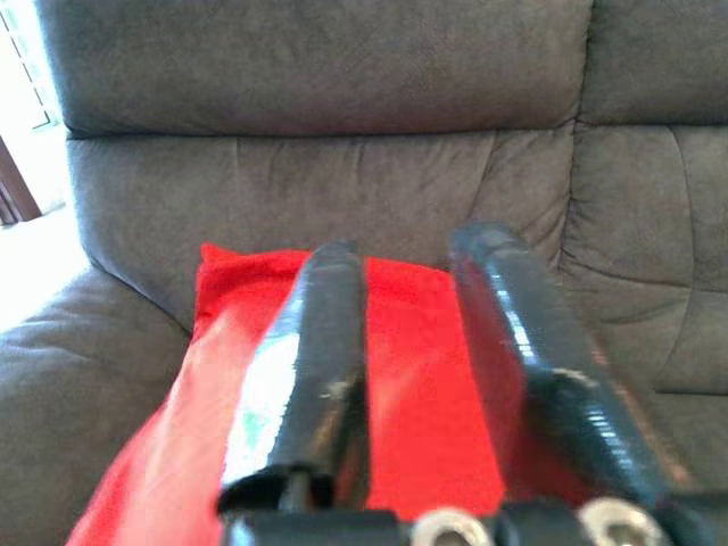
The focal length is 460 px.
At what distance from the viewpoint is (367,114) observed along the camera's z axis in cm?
52.3

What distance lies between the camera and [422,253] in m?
0.55

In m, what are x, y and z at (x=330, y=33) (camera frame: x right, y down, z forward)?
(-0.035, -0.246, 0.486)

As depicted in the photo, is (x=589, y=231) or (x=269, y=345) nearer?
(x=269, y=345)

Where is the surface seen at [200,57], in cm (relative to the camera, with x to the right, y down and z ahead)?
(-18.2, -23.5, 51.6)

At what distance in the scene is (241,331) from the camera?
19.31 inches

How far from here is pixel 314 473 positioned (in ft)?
0.21

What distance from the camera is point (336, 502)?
0.221 ft

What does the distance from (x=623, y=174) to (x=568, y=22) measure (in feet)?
0.57

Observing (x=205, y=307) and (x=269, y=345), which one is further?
(x=205, y=307)

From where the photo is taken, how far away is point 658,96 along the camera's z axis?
0.49 meters

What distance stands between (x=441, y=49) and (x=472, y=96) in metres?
0.06

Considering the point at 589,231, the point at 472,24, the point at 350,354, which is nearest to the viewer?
the point at 350,354

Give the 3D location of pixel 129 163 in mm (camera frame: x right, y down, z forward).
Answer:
(-298, -132, 587)

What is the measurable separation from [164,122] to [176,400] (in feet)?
1.11

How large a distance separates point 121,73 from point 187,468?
45.1cm

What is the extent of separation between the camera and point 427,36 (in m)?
0.48

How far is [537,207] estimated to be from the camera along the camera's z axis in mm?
541

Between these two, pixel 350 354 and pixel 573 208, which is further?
pixel 573 208

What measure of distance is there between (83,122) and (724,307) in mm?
804

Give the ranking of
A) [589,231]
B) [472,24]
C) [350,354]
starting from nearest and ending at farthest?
[350,354] < [472,24] < [589,231]

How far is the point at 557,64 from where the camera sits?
488 mm

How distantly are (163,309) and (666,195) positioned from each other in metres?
0.62
